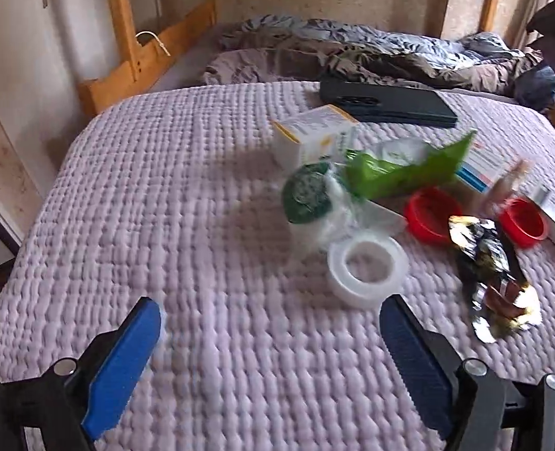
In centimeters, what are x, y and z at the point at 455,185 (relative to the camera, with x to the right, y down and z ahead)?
(14.3, -3.2, 22.5)

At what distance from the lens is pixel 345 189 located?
18.0 cm

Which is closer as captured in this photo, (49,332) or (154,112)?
(49,332)

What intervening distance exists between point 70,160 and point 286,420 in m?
0.305

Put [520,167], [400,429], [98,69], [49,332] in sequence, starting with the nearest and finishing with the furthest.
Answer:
[400,429] → [49,332] → [520,167] → [98,69]

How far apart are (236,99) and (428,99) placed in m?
0.230

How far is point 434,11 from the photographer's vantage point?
71.18 inches

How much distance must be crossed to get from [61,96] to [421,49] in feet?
6.477

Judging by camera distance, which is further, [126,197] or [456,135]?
[456,135]

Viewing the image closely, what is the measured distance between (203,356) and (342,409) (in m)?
0.080

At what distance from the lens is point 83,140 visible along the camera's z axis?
0.292m

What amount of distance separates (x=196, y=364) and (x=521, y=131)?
47.6cm

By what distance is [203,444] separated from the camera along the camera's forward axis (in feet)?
0.426

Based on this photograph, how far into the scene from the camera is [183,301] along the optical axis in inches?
7.13

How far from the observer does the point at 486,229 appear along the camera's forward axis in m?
0.208

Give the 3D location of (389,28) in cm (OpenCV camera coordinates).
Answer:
(89.3, -153.9, 202.4)

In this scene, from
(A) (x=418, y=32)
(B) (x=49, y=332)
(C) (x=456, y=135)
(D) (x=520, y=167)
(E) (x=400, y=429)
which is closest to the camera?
(E) (x=400, y=429)

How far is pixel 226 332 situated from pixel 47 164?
144.8cm

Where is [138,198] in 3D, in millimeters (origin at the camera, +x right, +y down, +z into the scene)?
(-112, -22, 238)

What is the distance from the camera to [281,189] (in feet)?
0.807

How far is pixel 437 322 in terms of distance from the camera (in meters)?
0.175

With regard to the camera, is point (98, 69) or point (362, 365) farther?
point (98, 69)

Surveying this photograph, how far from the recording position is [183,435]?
5.19 inches
